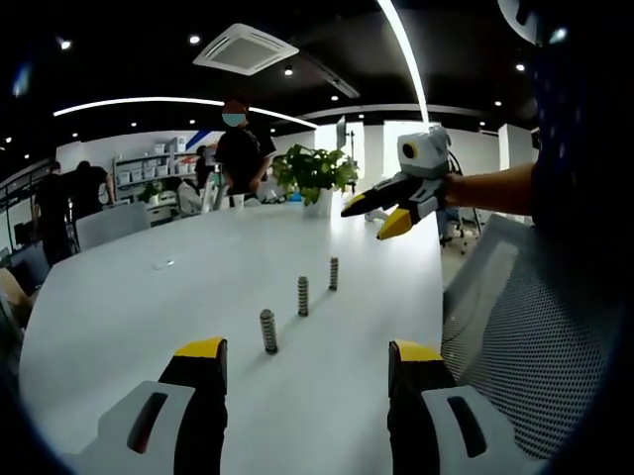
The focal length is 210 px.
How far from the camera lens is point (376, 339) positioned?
0.24 meters

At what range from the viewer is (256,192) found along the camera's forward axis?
4.872ft

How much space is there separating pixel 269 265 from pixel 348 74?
14.232 feet

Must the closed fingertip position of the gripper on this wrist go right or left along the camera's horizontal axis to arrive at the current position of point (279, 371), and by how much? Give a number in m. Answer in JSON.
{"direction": "left", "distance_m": 0.039}

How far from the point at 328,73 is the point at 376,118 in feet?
7.13

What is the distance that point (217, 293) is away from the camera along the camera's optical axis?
339 millimetres

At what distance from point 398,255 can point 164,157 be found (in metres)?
5.40

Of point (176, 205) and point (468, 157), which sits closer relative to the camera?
point (176, 205)

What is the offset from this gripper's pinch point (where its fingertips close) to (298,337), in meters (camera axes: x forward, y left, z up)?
(0.129, 0.022, -0.058)

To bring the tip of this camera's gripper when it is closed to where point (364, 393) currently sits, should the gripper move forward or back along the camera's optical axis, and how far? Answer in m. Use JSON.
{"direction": "forward", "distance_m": 0.047}

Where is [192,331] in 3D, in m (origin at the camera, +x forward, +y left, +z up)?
(0.240, 0.168, -0.120)

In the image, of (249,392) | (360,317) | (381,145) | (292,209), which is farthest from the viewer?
(381,145)

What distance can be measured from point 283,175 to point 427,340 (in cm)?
84.6

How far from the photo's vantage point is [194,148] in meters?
4.33

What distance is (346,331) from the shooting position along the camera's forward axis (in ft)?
0.84

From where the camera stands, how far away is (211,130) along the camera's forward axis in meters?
4.40

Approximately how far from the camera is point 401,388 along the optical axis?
0.06m

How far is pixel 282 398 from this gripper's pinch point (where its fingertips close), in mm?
103

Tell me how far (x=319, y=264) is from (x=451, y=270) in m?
2.27

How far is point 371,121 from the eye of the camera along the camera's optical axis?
4720 mm

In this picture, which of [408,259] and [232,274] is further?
[408,259]

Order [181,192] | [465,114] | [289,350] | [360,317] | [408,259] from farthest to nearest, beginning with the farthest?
[465,114] → [181,192] → [408,259] → [360,317] → [289,350]

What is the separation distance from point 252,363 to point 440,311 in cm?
28.0

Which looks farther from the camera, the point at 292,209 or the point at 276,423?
the point at 292,209

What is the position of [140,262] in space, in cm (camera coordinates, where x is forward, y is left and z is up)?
(45.3, 50.0, -5.1)

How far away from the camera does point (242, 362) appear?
0.20m

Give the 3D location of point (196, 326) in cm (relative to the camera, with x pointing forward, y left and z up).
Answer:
(25.1, 16.7, -11.6)
